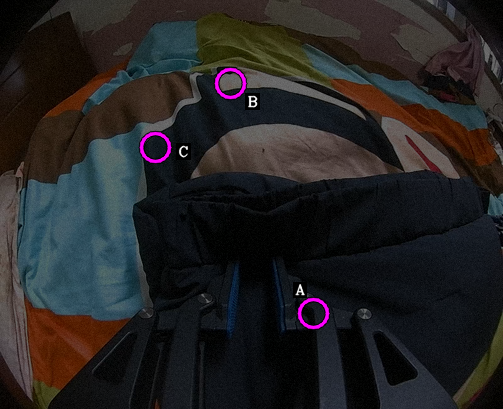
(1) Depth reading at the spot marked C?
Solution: About 0.17 m.
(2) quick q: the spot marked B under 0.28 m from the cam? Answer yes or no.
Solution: Yes.
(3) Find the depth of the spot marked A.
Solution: About 0.07 m.
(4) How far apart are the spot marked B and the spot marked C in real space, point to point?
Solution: About 0.12 m.
